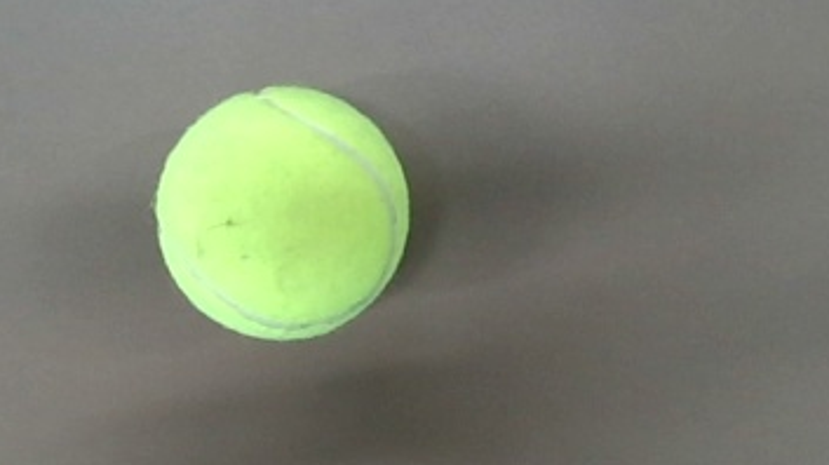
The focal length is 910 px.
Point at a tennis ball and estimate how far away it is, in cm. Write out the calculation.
Position in the image: (280, 207)
Edges: (156, 213), (407, 213)
Span in the image = 407 - 156 = 251 px
Actual span ~ 6.3 cm
Distance from the camera = focal length * actual span / span in the image = 910 * 6.3 / 251 = 22.8 cm
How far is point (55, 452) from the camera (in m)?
0.293
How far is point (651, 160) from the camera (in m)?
0.260
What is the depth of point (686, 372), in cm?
27.5
